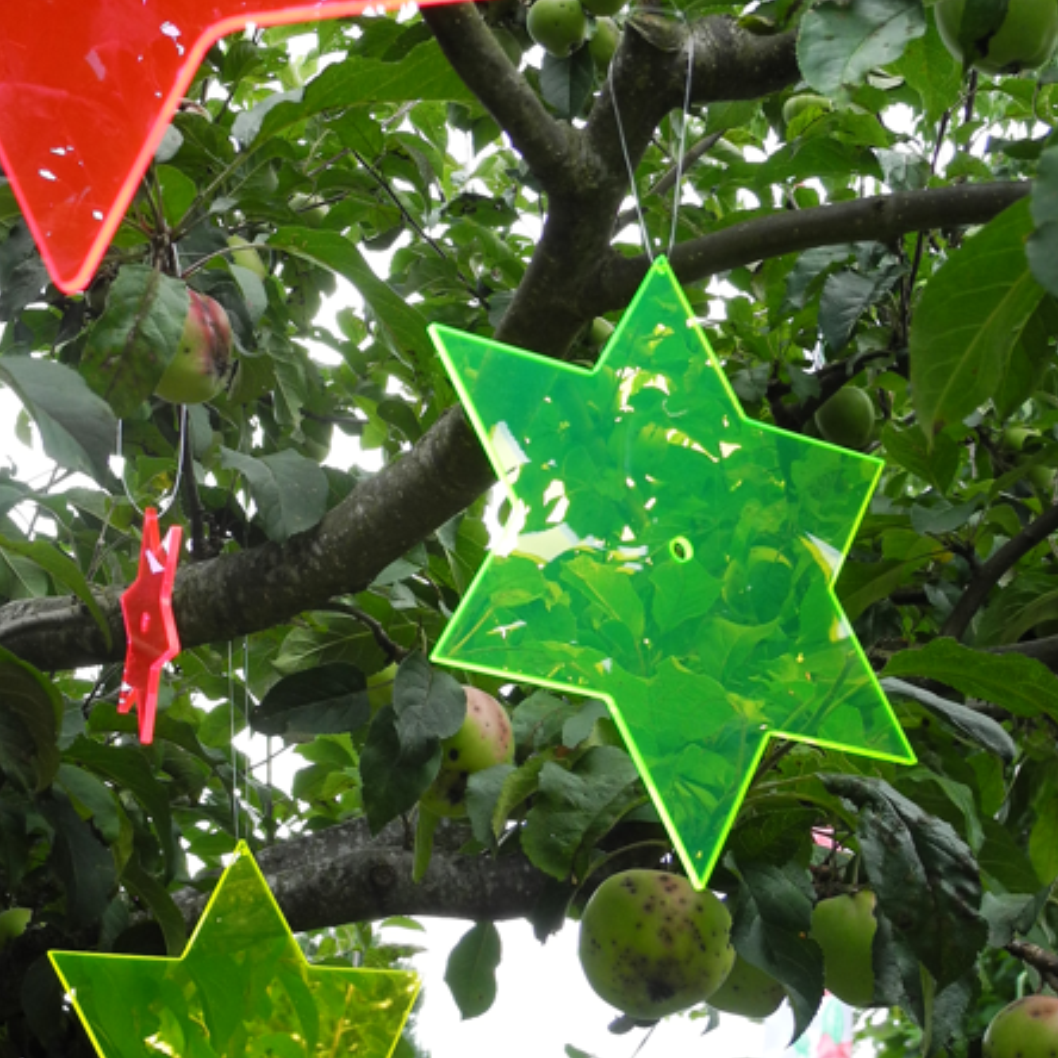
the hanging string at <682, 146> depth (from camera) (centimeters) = 78
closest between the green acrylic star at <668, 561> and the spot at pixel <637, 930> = green acrylic star at <668, 561>
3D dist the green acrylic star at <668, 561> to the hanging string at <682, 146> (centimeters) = 15
